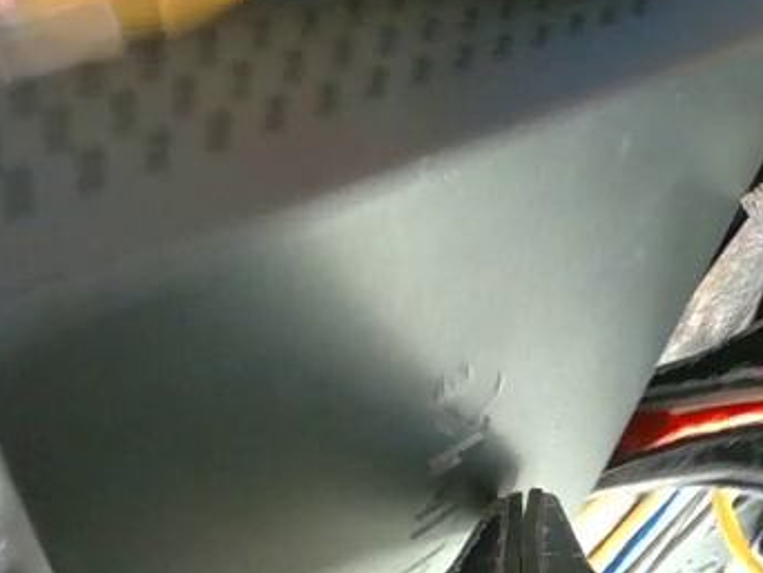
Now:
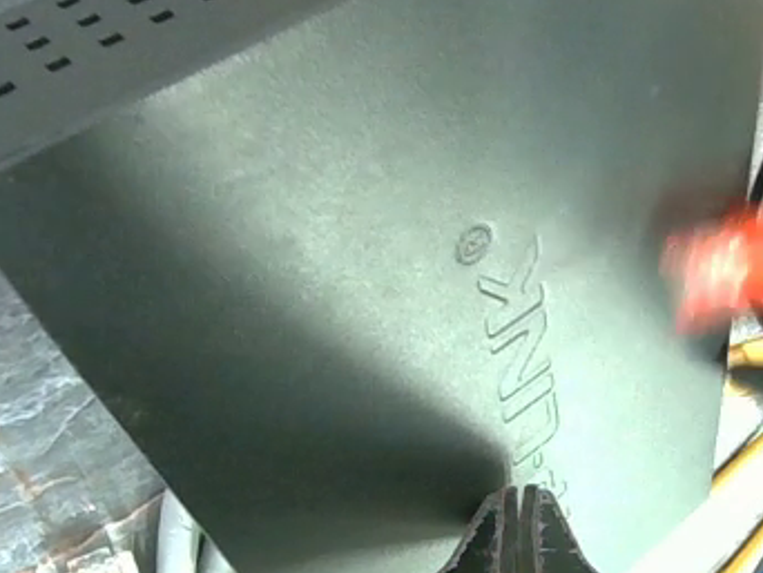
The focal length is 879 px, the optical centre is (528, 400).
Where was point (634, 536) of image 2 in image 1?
out of view
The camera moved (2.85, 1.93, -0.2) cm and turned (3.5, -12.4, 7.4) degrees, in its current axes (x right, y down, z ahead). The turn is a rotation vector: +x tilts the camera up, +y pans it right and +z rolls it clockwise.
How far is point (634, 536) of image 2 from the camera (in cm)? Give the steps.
In image 1: out of view, so can't triangulate
Depth ~ 20.0 cm
